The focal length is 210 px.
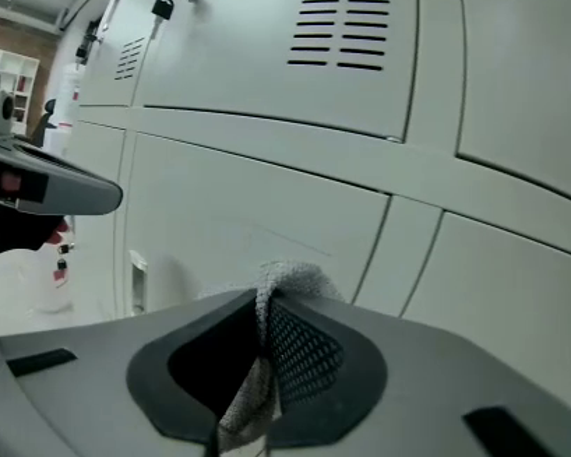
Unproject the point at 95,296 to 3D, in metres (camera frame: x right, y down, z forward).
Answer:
(-0.355, 0.151, 0.317)

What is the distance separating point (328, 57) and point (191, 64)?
0.437ft

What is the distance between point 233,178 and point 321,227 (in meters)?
0.074

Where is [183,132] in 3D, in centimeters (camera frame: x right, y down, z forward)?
(-9.3, -8.5, 16.4)

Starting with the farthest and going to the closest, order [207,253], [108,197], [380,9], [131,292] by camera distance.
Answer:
[131,292] > [207,253] > [108,197] > [380,9]

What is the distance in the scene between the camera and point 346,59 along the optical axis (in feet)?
0.351

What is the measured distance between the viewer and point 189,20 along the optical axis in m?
0.141

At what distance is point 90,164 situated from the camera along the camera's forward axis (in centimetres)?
25.5

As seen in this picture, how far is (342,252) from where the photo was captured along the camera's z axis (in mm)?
133

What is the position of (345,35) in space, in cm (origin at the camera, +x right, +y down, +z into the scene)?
(4.4, -12.6, 10.3)

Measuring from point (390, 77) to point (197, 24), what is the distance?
196 mm

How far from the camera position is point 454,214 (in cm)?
10.6

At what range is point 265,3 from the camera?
4.44 inches

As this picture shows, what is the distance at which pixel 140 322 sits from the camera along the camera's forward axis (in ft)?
0.218

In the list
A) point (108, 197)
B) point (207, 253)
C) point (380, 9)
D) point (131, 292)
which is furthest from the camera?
point (131, 292)

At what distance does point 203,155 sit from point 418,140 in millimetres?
157

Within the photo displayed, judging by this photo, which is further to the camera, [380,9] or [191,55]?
[191,55]

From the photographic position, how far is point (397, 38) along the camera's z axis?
92mm

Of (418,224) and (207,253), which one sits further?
(207,253)

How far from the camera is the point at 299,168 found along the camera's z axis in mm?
133

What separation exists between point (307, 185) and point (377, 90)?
0.075 meters

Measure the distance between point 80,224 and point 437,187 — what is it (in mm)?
519

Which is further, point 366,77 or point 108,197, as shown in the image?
point 108,197
